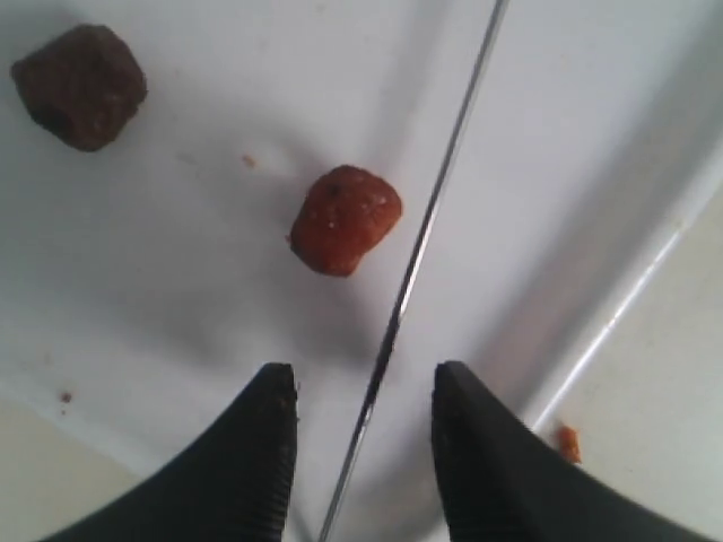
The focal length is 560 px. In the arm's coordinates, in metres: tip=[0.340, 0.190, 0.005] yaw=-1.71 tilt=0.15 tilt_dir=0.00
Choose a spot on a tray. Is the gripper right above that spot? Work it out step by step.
Tray: pixel (154, 282)
Spot straight below the gripper: (366, 370)
Gap right in the picture ≈ -0.051 m
Gap up in the picture ≈ 0.021 m
Picture right, in the arm's axes = (cos(yaw), sin(yaw)) = (cos(-1.71), sin(-1.71)) = (-0.139, -0.990)
Picture up, in the arm's axes = (-sin(yaw), cos(yaw)) = (0.990, -0.139)
Move = gap right * picture right + gap up * picture up = -0.051 * (-0.139, -0.990) + 0.021 * (0.990, -0.139) = (0.028, 0.048) m
New position = tip + move = (0.340, 0.190) + (0.028, 0.048) = (0.368, 0.238) m
Distance to move = sqrt(0.028^2 + 0.048^2) = 0.056 m
Lined up (within 0.02 m)? 0.056 >= 0.02, so no
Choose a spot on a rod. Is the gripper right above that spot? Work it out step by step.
Rod: pixel (495, 19)
Spot straight below the gripper: (366, 370)
Gap right in the picture ≈ 0.028 m
Gap up in the picture ≈ 0.084 m
Picture right, in the arm's axes = (cos(yaw), sin(yaw)) = (cos(-1.71), sin(-1.71)) = (-0.139, -0.990)
Picture up, in the arm's axes = (-sin(yaw), cos(yaw)) = (0.990, -0.139)
Move = gap right * picture right + gap up * picture up = 0.028 * (-0.139, -0.990) + 0.084 * (0.990, -0.139) = (0.079, -0.039) m
New position = tip + move = (0.340, 0.190) + (0.079, -0.039) = (0.419, 0.151) m
Distance to move = sqrt(0.079^2 + (-0.039)^2) = 0.088 m
Lined up (within 0.02 m)? 0.088 >= 0.02, so no
